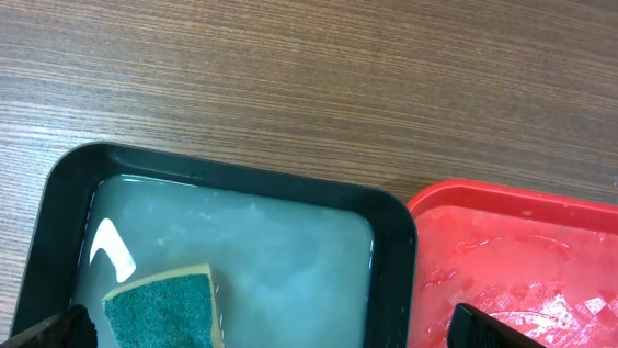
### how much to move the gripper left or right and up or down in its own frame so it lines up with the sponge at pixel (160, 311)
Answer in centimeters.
Left: 5.5 cm, down: 5.5 cm.

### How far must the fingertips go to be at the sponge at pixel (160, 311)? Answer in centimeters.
Roughly 10.0 cm.

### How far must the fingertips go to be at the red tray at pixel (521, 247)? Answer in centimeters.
Roughly 21.2 cm.

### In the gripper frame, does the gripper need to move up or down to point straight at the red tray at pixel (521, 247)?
Down.

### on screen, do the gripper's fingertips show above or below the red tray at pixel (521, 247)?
Below.

